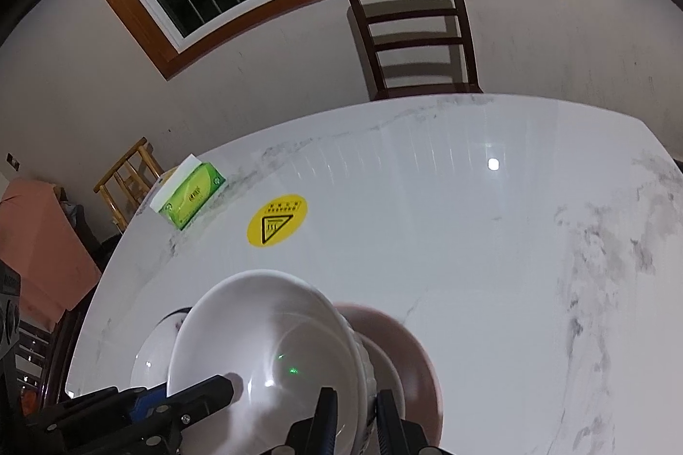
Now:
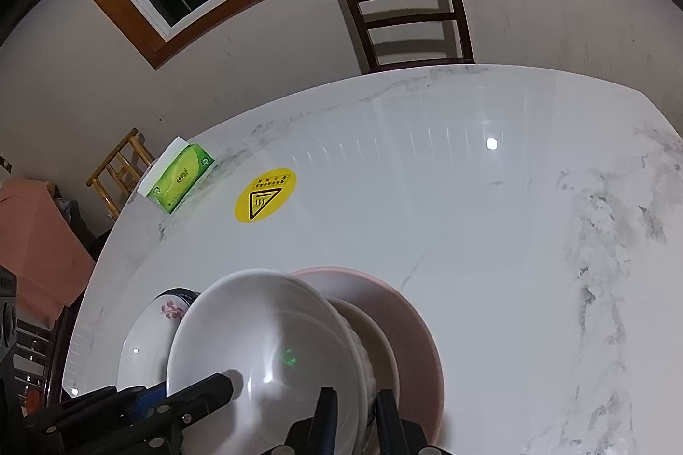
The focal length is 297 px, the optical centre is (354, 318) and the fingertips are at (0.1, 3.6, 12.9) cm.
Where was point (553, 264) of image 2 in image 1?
[546, 296]
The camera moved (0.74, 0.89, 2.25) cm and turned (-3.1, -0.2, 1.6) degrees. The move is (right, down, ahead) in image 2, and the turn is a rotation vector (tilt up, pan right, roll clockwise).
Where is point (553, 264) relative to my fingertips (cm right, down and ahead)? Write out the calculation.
Match in image 1: (546, 296)
Lens distortion: too large to triangulate
Estimated depth ≈ 20.9 cm
Right of the camera ≈ 17.0 cm
Down from the camera ≈ -4.6 cm
From the fingertips = (right, down, depth) − fingertips = (17.0, -4.6, 20.9) − (0.1, 3.6, 12.9) = (16.9, -8.2, 8.0) cm
Would closing now pinch that exact spot? no
